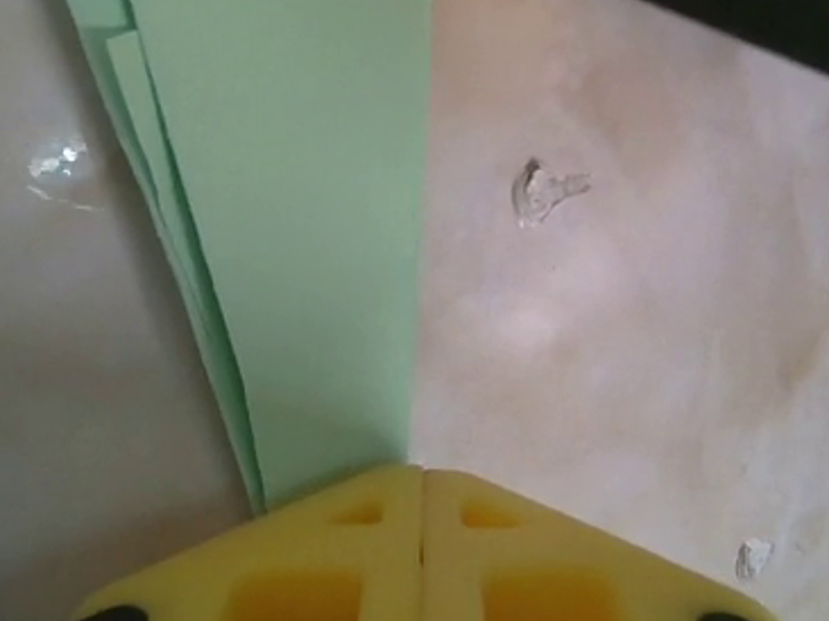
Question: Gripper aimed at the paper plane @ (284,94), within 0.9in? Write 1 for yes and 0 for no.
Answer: 0

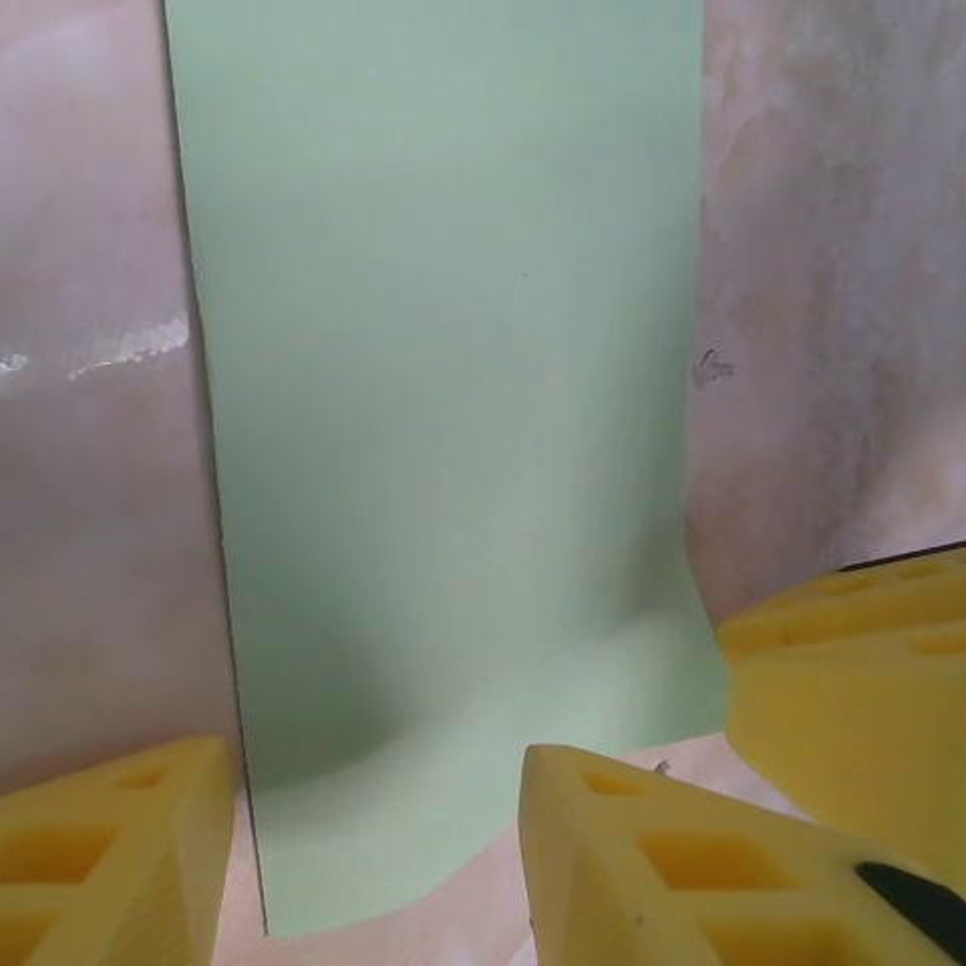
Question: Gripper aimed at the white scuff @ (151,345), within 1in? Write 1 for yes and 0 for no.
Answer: 0

